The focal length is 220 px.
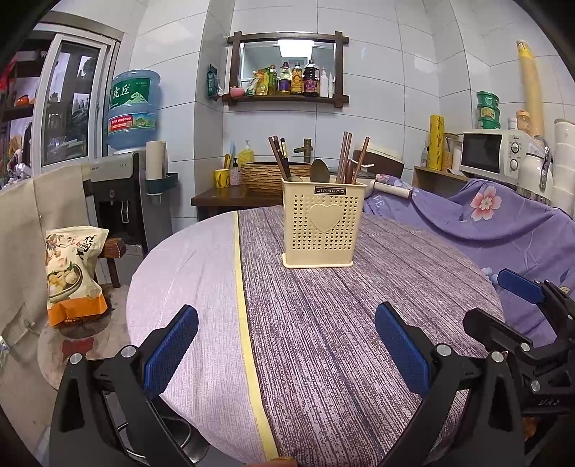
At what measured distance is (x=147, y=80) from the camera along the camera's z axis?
0.64 meters

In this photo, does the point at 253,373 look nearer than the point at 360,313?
Yes

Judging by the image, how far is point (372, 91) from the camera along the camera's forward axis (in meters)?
1.09

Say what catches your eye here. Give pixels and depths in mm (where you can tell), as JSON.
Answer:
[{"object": "blue water jug", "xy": [132, 107]}, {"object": "raised heart", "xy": [323, 224], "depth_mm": 367}, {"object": "dark spoon bowl", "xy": [319, 170], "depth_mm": 387}]

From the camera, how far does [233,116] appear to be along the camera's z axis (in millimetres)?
1216

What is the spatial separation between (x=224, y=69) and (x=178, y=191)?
0.86 metres

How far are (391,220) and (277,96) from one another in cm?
94.8

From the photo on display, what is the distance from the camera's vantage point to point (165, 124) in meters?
0.88

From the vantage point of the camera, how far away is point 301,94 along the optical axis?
1.08 metres

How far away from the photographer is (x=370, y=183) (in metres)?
0.91

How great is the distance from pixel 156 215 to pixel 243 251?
721 mm

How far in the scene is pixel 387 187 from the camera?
2.872 feet

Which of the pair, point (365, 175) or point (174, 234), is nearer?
point (174, 234)

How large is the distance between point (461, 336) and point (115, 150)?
1300 millimetres

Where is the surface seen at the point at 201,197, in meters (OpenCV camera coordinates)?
(-0.401, -0.205, 0.962)

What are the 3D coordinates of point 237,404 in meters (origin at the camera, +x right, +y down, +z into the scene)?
(-0.045, 0.147, 0.155)

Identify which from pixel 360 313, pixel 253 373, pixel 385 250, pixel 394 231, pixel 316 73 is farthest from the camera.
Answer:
pixel 316 73

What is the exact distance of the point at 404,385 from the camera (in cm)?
16.8
